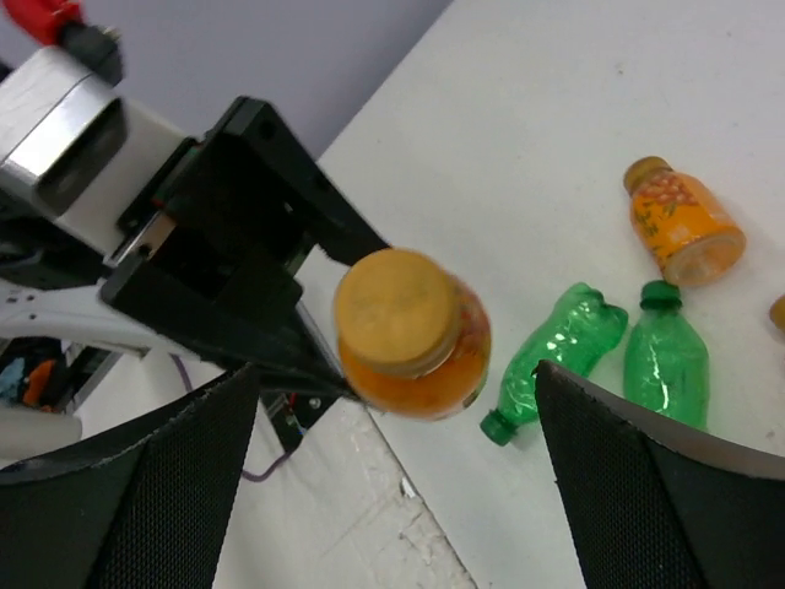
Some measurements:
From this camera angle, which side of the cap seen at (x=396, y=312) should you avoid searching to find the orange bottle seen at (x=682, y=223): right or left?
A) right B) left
B)
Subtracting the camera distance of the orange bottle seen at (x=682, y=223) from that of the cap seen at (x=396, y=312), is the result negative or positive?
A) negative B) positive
A)
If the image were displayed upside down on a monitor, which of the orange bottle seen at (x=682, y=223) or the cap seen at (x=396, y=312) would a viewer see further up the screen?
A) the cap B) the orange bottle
A)
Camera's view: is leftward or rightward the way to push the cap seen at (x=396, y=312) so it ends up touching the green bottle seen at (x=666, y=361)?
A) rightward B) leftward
A)
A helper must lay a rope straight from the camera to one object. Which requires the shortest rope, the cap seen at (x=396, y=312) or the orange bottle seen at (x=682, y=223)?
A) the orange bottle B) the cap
B)
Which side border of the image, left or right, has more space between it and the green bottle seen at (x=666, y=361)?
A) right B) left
B)
